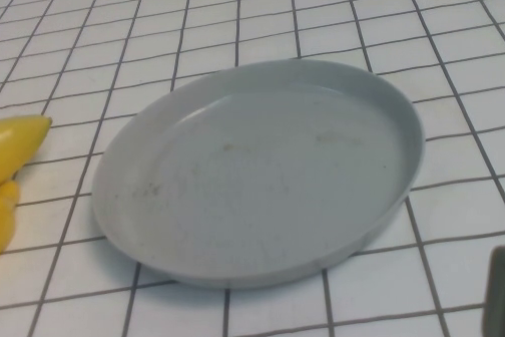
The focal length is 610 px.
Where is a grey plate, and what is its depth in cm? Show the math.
Pixel: (257, 179)
Edge pixels: (94, 217), (423, 134)
Span in the image = √((423 − 94)² + (217 − 134)²) = 339 px
Actual span ≈ 18.7 cm
Depth = focal length × actual span ÷ span in the image = 610 × 18.7 ÷ 339 = 33.6 cm
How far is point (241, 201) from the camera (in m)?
0.343
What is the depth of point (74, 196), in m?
0.375
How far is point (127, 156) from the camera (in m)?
0.378
